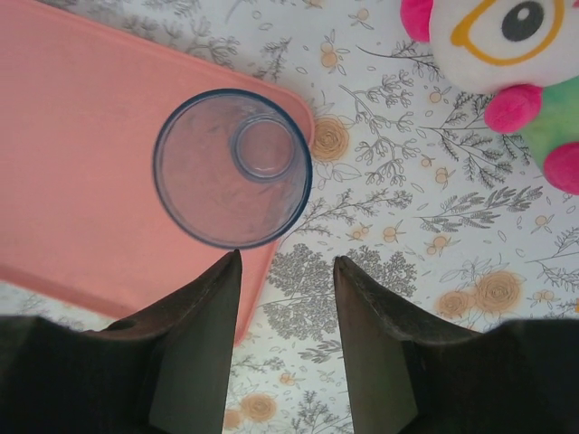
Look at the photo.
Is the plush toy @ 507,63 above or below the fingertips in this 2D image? above
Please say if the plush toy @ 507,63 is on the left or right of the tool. right
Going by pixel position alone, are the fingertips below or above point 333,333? above
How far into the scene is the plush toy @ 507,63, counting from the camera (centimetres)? 22.4
